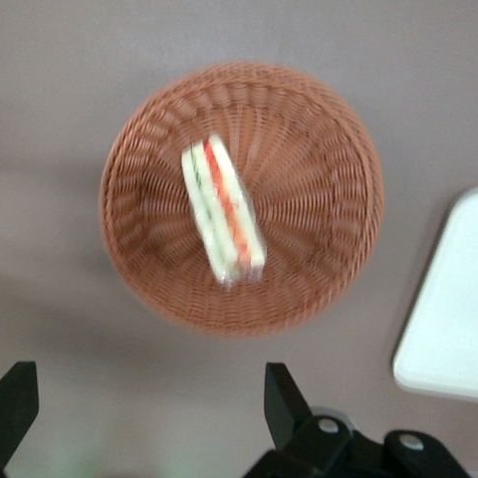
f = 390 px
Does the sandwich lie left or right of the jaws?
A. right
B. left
A.

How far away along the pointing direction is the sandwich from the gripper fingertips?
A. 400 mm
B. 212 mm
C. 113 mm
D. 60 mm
B.

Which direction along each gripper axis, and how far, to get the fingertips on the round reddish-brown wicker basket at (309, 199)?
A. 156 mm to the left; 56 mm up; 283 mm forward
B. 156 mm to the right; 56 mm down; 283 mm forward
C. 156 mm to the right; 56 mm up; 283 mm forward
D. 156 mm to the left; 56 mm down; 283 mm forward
C.

